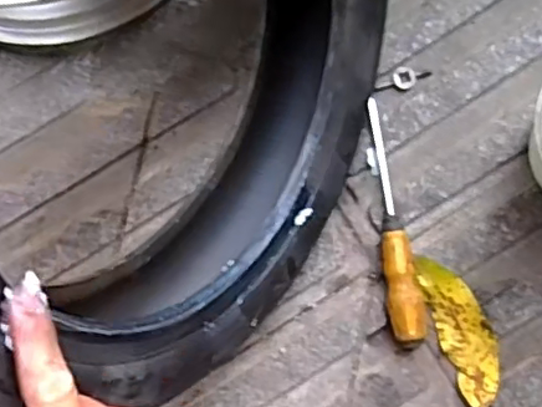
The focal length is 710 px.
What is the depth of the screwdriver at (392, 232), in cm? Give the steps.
Opposite edges: (370, 97), (412, 347)
Physical size across the view ≈ 21.0 cm
Size in pixels = √((412 − 370)² + (347 − 97)²) = 254 px
Distance = focal length × physical size / size in pixels = 710 × 21.0 / 254 = 58.7 cm
